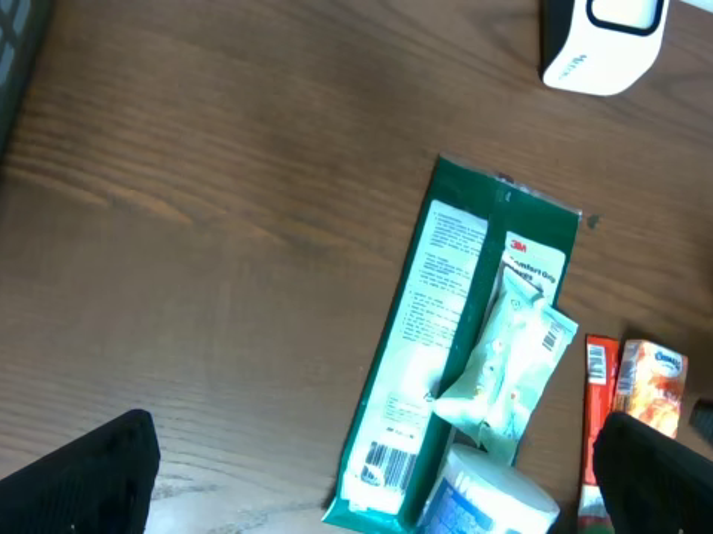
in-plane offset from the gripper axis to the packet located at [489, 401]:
9 centimetres to the right, 17 centimetres down.
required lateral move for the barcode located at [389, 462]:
Right.
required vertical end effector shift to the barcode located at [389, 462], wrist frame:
22 centimetres down.
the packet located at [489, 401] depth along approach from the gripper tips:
20 centimetres.
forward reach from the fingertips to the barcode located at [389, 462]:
19 centimetres.
